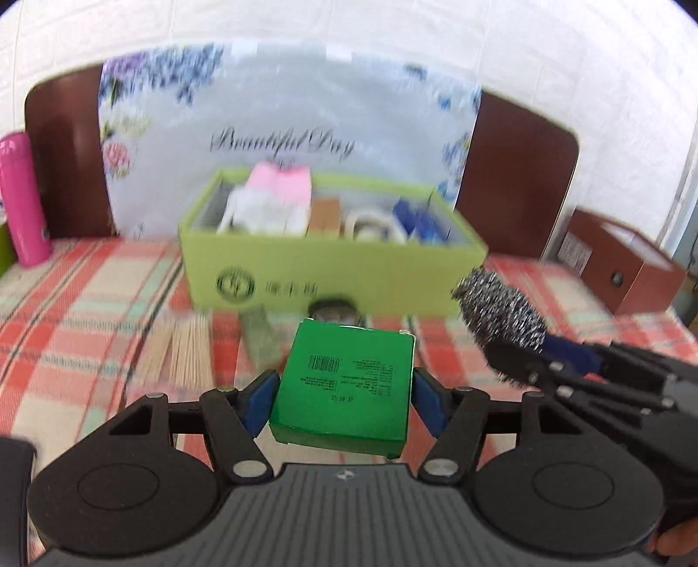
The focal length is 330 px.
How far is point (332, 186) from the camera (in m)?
0.39
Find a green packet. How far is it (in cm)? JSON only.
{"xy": [343, 396], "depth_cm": 13.4}
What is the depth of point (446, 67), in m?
0.33
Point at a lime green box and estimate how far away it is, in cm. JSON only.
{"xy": [234, 270], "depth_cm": 26.9}
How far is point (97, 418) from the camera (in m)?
0.19
